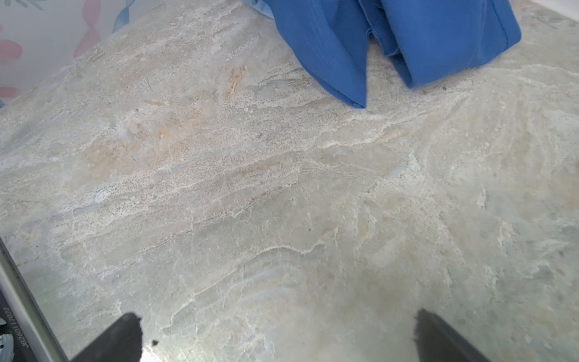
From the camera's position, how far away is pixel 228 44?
1.325ft

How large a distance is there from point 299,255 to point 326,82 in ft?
0.637

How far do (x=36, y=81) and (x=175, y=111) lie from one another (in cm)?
26.2

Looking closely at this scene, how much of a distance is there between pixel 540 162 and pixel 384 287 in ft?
0.737

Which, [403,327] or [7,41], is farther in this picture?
[7,41]

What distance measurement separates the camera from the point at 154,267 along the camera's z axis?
291mm

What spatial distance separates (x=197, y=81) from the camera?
14.95 inches

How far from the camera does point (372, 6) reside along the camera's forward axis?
35.0cm

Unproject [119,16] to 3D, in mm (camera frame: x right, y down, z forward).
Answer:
(-287, -259, 463)

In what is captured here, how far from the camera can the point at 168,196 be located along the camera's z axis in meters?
0.319

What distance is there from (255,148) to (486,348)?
0.283 m

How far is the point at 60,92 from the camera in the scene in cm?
37.4

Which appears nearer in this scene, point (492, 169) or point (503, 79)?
point (492, 169)

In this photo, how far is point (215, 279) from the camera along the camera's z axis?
287 millimetres

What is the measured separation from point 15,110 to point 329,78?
1.336ft

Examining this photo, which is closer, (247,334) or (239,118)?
(247,334)

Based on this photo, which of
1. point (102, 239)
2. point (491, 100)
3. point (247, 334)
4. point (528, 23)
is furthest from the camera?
point (528, 23)

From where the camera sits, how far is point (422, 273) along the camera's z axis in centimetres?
28.8

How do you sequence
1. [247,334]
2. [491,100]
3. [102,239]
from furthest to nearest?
[491,100] > [102,239] > [247,334]

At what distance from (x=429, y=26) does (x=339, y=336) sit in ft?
1.009

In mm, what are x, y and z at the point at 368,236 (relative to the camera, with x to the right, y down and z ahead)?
(79, 53, 301)

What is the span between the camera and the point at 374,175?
0.325 meters

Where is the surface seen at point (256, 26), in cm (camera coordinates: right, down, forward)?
(-5.0, -21.5, 41.7)
